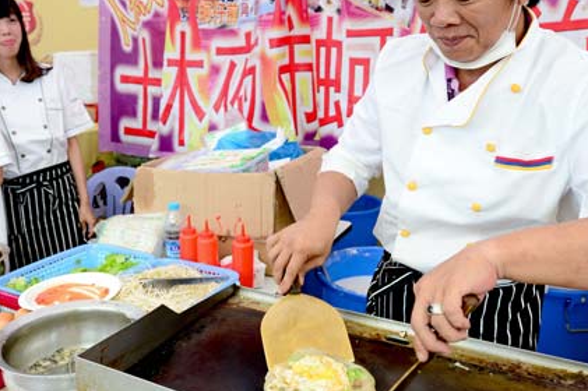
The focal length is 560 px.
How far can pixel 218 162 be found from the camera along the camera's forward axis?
2.46m

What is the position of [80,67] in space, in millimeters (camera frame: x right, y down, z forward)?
(-1669, -997, 4256)

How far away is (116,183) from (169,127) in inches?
25.0

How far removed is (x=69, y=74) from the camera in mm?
4261

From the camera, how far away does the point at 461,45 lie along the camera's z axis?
125 cm

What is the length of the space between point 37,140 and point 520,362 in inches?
103

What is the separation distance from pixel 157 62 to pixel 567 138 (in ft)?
9.69

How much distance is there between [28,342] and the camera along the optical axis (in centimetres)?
140

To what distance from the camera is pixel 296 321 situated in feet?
4.14

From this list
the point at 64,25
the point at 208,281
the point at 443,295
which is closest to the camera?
the point at 443,295

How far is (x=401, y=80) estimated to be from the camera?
4.92 ft

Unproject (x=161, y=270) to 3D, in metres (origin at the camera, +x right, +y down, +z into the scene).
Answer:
(-0.45, 0.25, 1.88)

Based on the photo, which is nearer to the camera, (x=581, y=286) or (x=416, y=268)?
(x=581, y=286)

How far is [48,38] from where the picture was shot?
16.4 feet

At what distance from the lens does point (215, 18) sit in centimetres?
312

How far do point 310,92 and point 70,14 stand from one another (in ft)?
9.55

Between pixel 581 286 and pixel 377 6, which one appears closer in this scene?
pixel 581 286

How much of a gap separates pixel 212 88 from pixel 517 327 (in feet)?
7.25

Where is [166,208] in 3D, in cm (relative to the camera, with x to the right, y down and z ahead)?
(-55, 6, 240)

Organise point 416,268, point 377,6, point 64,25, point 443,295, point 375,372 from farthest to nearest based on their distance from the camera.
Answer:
point 64,25 > point 377,6 > point 416,268 > point 375,372 > point 443,295

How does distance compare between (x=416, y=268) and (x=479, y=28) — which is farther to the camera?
(x=416, y=268)

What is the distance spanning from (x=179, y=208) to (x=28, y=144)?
115 centimetres

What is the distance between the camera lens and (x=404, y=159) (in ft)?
4.91
